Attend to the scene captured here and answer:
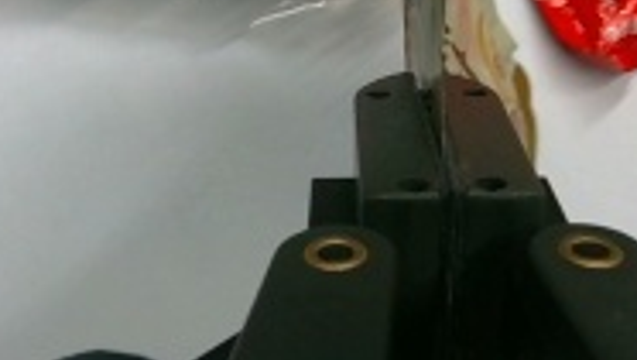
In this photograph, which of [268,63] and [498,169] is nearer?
[498,169]

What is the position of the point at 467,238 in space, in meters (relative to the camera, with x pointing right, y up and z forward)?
(0.017, -0.007, 0.085)

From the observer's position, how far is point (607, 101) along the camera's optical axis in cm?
26.6

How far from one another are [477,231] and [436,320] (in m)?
0.012

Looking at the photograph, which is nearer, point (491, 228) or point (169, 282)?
point (491, 228)

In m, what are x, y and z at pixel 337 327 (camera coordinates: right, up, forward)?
(0.002, -0.013, 0.068)

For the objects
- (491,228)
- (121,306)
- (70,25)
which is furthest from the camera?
(70,25)

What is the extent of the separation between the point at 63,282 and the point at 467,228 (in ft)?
0.496

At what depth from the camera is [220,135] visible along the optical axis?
0.233 metres

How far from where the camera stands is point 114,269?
0.211 m

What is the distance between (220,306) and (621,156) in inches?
5.88

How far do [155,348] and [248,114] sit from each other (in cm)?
7.7

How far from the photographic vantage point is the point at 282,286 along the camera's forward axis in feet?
0.243

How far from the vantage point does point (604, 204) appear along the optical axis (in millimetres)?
248

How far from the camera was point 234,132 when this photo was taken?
0.769ft

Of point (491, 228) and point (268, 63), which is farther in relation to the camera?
point (268, 63)

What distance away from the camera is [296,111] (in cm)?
24.1

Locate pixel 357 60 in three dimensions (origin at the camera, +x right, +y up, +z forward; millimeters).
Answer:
(14, 41, 253)

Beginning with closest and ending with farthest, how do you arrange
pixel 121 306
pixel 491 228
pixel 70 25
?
1. pixel 491 228
2. pixel 121 306
3. pixel 70 25

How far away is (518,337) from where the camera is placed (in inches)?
3.34

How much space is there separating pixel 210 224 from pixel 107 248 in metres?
0.029

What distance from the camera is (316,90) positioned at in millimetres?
245
